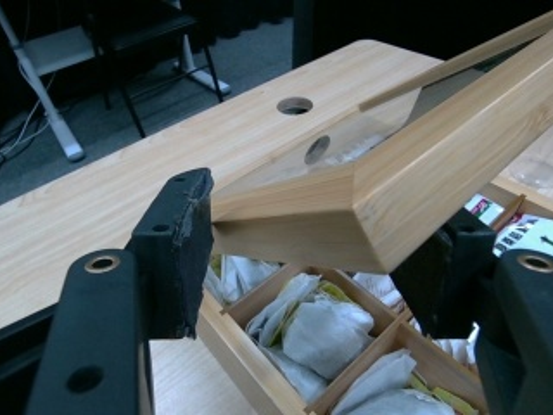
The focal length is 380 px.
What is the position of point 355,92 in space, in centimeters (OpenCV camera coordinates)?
(11.2, -16.4, 53.3)

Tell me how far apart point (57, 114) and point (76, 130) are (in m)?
0.104

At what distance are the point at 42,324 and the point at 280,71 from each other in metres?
2.126

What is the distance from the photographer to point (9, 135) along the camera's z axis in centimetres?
176.4

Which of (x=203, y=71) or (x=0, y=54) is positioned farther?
(x=203, y=71)

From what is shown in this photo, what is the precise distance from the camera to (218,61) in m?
2.203

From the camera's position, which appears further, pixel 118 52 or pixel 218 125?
pixel 118 52

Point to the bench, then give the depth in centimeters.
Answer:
[76,217], 38.4 centimeters

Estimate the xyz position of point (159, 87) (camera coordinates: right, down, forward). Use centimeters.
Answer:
(-63.1, -65.0, 200.3)

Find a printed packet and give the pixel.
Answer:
(552, 246)

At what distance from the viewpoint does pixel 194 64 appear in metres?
2.125

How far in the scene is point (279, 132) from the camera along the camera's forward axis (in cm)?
47.3

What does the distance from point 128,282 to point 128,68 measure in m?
2.319

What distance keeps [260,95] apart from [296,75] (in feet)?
0.266

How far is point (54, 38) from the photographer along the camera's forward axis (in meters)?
1.612

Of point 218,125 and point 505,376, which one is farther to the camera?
point 218,125

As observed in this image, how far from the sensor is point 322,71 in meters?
0.587

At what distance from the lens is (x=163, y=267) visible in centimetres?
7.8

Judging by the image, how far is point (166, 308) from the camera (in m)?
0.082
